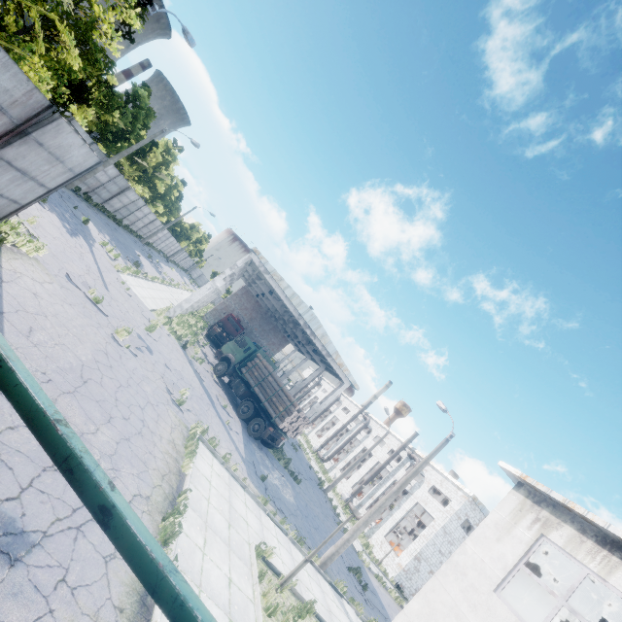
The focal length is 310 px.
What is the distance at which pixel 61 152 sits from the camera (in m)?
9.20

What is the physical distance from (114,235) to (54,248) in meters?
16.6

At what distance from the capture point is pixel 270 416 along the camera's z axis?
68.9ft

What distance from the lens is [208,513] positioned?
8984 millimetres

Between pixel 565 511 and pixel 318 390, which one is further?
pixel 318 390

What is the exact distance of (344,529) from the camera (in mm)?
25094

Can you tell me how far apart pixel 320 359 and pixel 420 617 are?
2428 cm

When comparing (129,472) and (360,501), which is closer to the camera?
(129,472)

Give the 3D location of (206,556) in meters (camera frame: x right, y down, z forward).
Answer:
(-2.53, 5.95, 7.54)

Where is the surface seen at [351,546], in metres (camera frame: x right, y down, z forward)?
(3.14, 18.35, 24.22)

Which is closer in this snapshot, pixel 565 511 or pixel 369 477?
pixel 565 511

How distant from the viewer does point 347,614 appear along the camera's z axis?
13.2m

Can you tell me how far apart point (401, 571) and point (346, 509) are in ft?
25.4

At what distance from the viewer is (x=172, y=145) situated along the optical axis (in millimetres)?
38156

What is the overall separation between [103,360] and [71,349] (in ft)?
4.27

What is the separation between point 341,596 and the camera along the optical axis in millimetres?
13984

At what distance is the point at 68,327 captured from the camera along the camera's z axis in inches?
368

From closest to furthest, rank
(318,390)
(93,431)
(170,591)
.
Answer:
1. (170,591)
2. (93,431)
3. (318,390)

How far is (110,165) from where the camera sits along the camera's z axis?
26281 mm

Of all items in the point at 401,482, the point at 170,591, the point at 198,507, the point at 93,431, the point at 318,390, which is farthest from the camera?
the point at 318,390

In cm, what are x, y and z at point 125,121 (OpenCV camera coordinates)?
(-1649, -1684, 2770)

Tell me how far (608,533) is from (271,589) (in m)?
8.85

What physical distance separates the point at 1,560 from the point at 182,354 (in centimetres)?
1601
